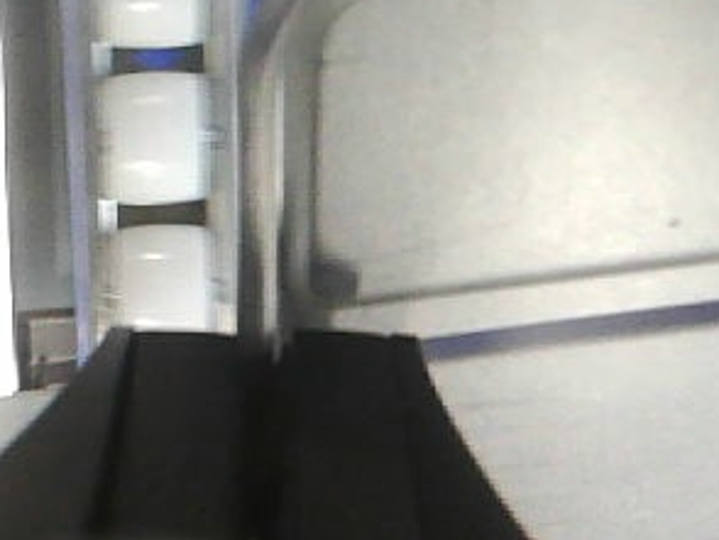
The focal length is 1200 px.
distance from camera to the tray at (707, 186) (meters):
0.136
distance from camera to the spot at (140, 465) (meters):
0.091
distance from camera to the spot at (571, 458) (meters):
0.140
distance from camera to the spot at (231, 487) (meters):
0.091
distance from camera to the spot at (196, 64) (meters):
0.246
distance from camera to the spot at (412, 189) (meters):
0.122
